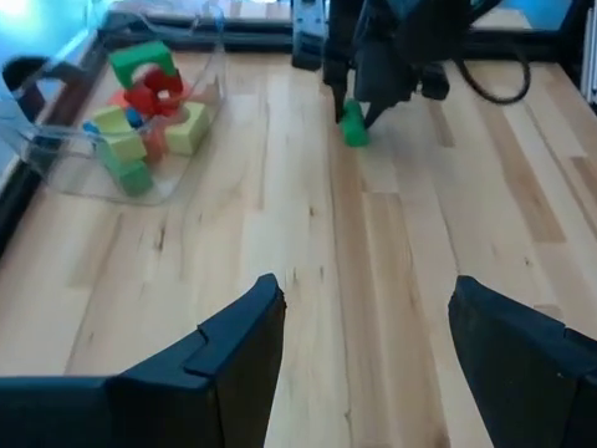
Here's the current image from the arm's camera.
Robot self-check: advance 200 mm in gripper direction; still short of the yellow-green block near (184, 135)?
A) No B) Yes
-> B) Yes
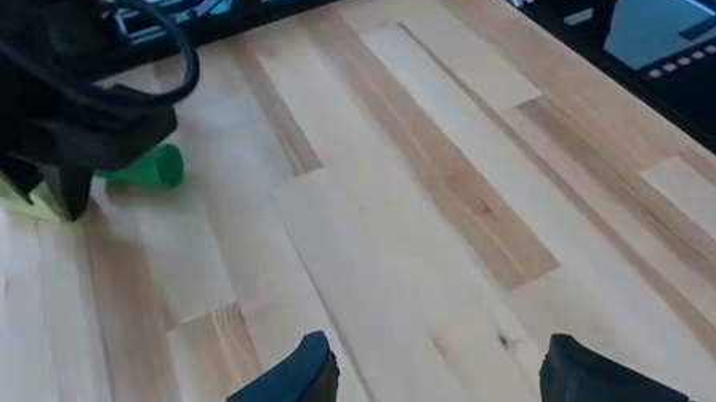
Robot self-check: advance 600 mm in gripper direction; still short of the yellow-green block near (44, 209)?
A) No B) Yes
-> A) No
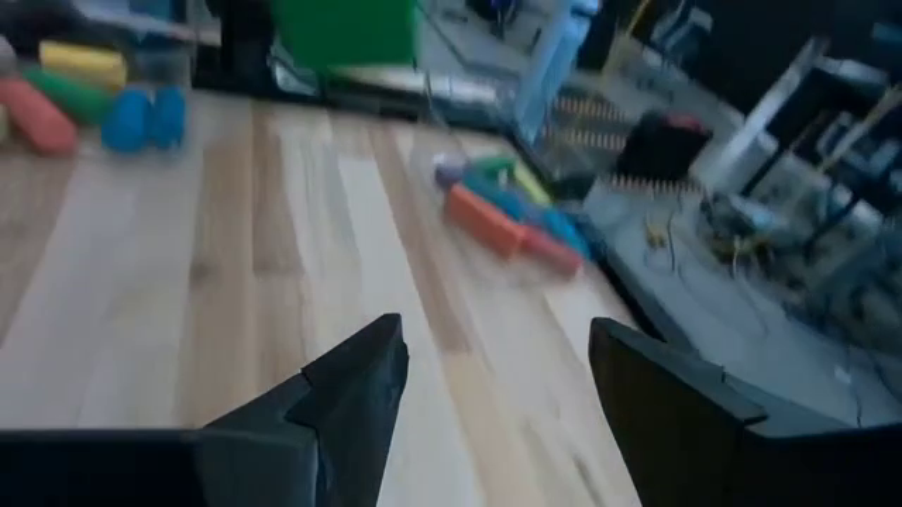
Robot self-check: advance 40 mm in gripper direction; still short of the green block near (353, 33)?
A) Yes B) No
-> B) No
